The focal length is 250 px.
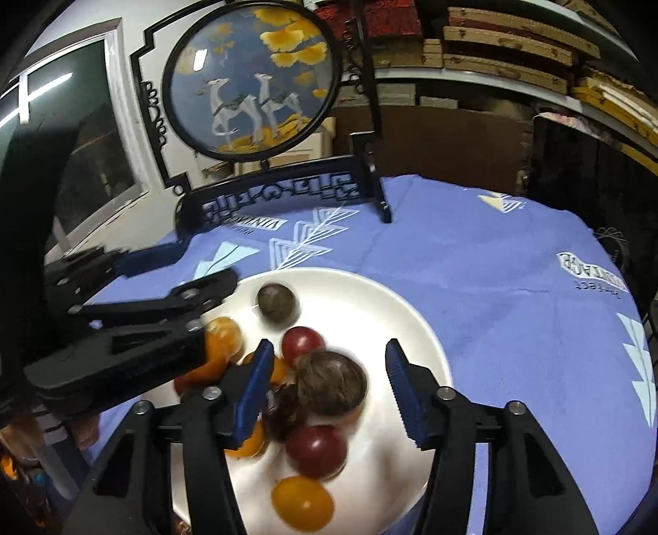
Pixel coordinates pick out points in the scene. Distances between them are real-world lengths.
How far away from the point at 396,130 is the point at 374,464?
1.118 m

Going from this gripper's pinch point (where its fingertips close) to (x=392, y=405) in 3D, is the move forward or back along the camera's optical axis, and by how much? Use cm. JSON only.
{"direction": "forward", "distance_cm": 4.1}

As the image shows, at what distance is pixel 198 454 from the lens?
47 mm

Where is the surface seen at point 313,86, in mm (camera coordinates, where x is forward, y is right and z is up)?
(306, -26, 297)

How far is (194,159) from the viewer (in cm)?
115.5

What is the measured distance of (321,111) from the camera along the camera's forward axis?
0.332m

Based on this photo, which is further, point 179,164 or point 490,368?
point 179,164

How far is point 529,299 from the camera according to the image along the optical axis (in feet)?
0.716

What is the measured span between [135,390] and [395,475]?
0.503ft

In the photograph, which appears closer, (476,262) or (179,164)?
(476,262)

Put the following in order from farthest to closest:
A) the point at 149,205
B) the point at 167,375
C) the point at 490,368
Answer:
the point at 149,205 > the point at 490,368 > the point at 167,375

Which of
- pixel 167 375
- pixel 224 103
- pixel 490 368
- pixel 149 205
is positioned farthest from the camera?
pixel 149 205

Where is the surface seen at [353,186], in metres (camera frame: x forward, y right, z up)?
(0.429, 0.041, 0.166)

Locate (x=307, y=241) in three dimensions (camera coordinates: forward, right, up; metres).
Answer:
(0.371, -0.034, 0.057)

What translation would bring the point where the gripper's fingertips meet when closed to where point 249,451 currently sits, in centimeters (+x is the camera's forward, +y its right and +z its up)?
(0.8, -5.7, -8.0)

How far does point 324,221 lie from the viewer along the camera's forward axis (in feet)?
1.355

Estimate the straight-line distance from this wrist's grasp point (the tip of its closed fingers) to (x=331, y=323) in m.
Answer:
0.107

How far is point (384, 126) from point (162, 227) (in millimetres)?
1216

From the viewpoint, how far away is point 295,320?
9.62 inches

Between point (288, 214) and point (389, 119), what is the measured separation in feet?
2.606

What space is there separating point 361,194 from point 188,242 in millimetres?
338

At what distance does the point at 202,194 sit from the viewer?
0.407 m

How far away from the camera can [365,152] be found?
15.13 inches

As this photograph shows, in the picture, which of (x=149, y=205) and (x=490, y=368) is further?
(x=149, y=205)

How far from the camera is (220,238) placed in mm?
416

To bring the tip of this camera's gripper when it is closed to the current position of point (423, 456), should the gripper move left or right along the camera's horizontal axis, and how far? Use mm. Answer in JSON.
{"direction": "right", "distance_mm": 57}

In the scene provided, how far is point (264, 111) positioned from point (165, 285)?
12.53 inches
